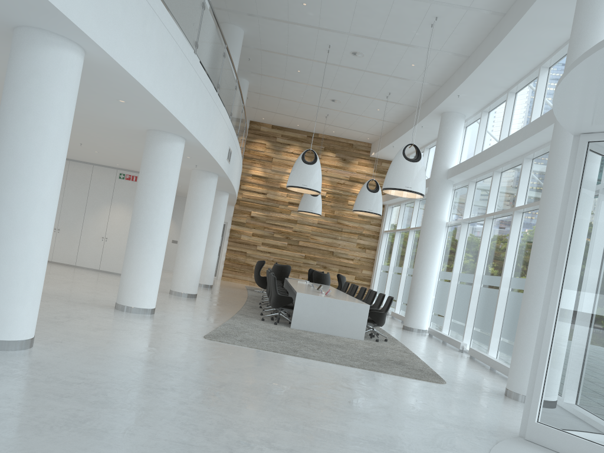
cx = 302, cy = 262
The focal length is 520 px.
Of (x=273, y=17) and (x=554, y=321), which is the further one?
(x=273, y=17)

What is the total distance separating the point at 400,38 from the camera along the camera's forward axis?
463 inches

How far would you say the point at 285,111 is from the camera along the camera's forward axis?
63.3ft

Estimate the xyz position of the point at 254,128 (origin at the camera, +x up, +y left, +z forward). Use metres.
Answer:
(5.54, 1.96, 21.64)

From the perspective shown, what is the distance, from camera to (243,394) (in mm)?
5062

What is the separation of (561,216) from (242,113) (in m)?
10.2

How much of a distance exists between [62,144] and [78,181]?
11.0 m

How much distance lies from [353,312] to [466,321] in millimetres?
3244

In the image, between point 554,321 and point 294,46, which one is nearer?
point 554,321

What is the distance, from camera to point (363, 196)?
15243 millimetres

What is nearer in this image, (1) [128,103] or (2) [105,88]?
(2) [105,88]

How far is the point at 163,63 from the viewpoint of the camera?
267 inches

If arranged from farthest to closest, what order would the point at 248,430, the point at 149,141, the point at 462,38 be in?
the point at 462,38
the point at 149,141
the point at 248,430

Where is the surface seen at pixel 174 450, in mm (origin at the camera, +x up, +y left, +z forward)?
(-1229, 837, 3427)

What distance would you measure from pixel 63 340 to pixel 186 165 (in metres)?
7.10

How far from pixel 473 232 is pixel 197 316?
734 cm

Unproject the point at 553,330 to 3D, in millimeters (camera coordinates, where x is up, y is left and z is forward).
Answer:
(-671, -2507, 5214)

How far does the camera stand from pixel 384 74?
46.0 feet

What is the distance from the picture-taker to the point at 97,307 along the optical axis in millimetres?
8712

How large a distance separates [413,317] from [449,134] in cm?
514

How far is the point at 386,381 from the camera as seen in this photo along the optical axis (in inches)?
273

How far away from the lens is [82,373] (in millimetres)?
4794

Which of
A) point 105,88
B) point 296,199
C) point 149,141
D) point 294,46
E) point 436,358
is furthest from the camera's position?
point 296,199
